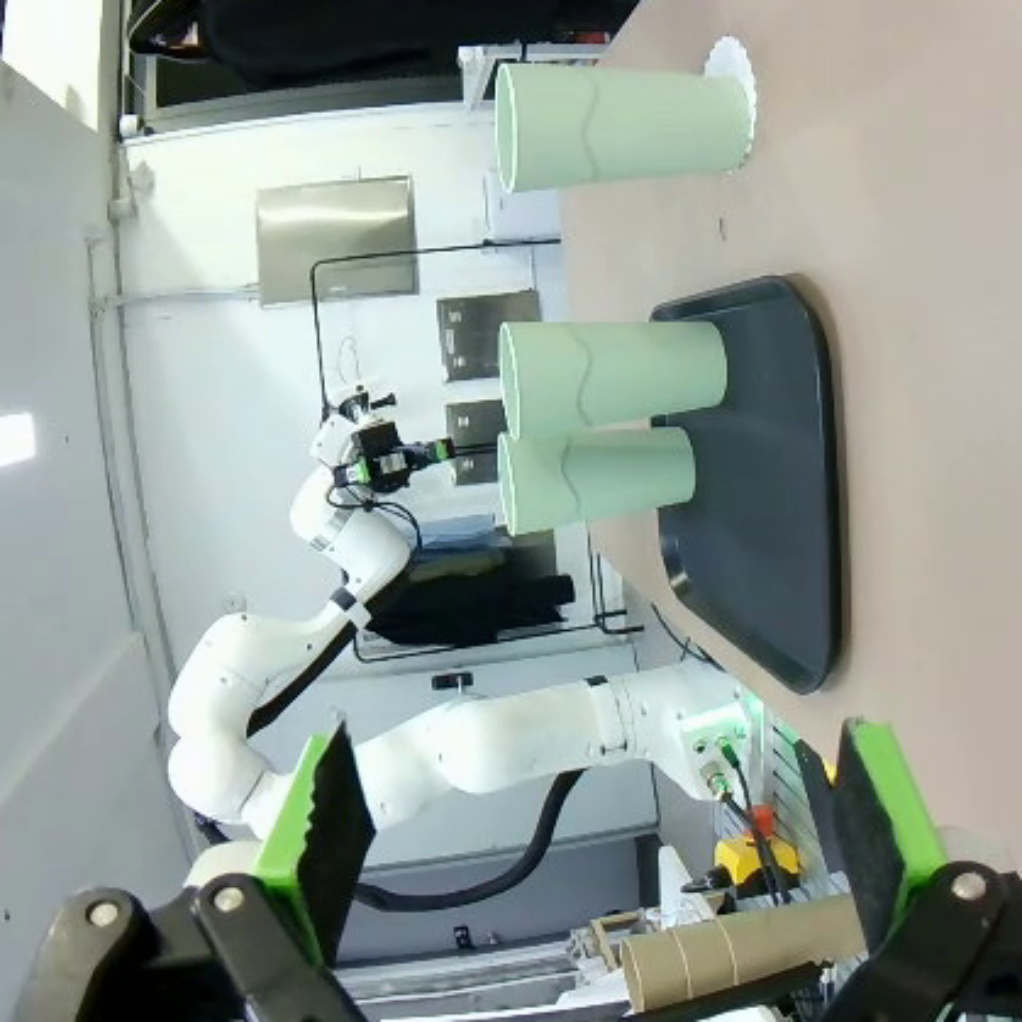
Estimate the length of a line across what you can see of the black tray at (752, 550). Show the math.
Real size ≈ 26.4 cm
Edge pixels: (742, 285), (754, 660)
Apparent size = √((754 − 742)² + (660 − 285)²) = 375 px
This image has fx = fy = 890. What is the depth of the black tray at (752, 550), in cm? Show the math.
Distance from the camera = focal length × real size ÷ apparent size = 890 × 26.4 ÷ 375 = 62.7 cm
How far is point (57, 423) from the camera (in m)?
3.225
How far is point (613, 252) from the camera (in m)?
0.928
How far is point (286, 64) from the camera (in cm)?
216.3
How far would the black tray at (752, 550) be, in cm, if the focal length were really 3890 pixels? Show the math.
Distance from the camera = focal length × real size ÷ apparent size = 3890 × 26.4 ÷ 375 = 273.9 cm
